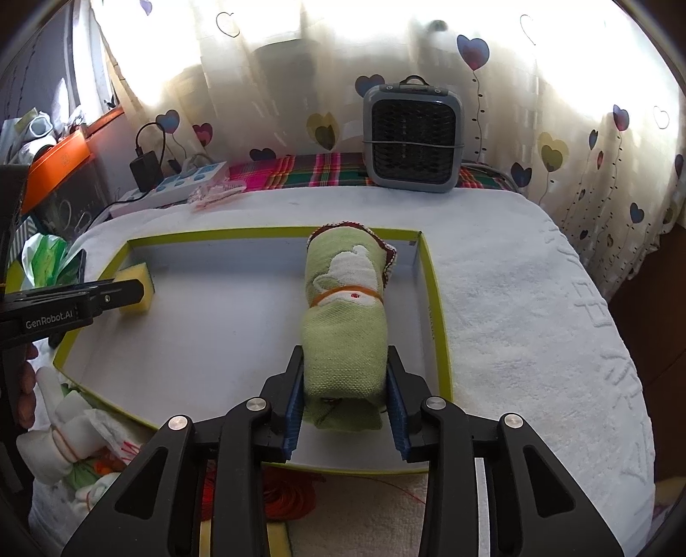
camera range to the surface at 161,328 (cm) = 17
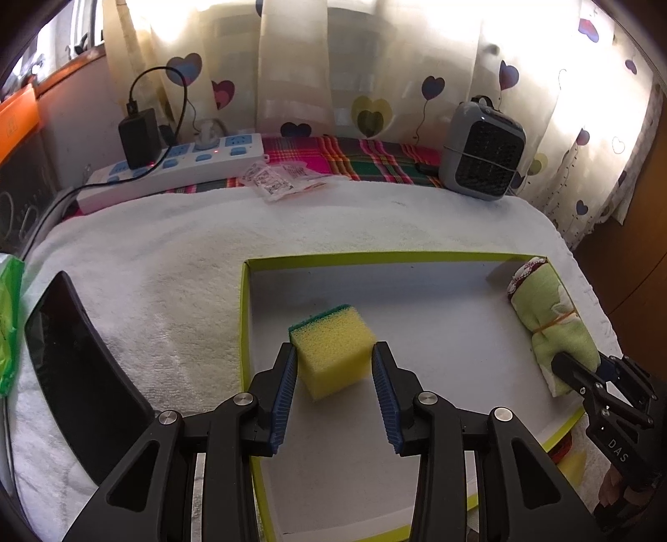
camera range to the surface at 352,200 (cm) = 24
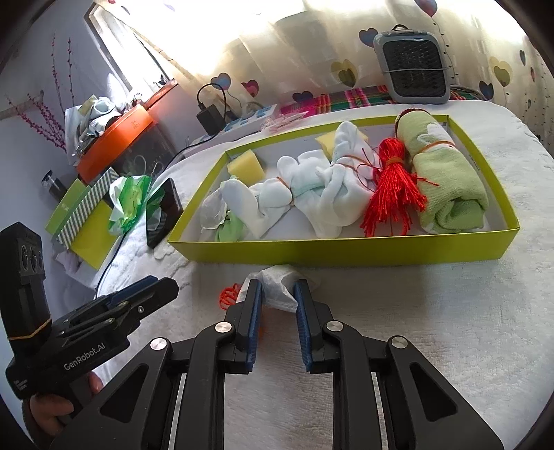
camera range to the surface at 121,189 (cm) = 38
